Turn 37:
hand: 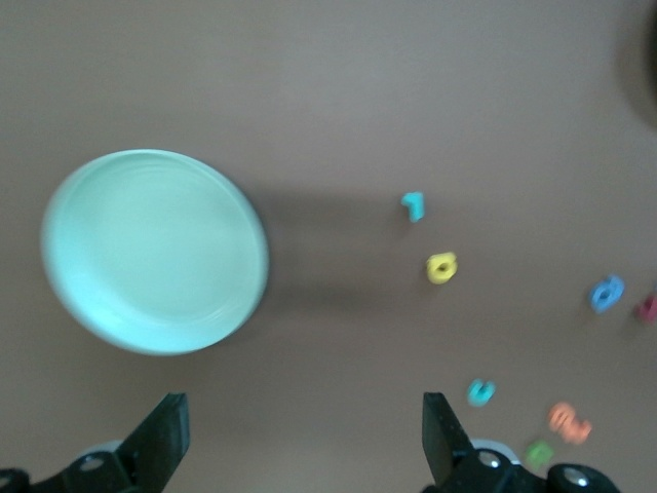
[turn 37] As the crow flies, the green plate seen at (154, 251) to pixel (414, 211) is 0.253 metres.
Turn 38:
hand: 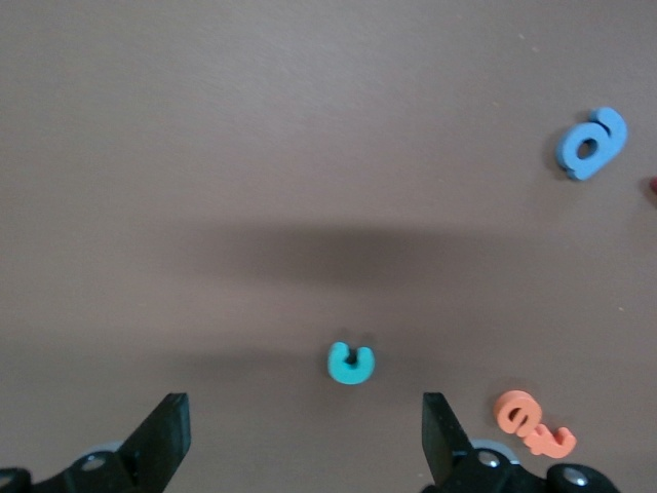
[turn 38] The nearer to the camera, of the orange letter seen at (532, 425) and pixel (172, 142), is pixel (172, 142).
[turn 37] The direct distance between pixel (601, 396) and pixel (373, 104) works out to 0.414 metres.
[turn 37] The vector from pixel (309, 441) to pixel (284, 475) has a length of 0.057 metres.
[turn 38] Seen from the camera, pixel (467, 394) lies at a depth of 0.233 metres.
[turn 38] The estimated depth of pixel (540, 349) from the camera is 0.227 metres.
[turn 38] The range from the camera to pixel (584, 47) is 0.190 metres.
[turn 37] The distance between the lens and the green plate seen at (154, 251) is 0.385 metres.
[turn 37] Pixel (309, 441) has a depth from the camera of 0.453 metres.
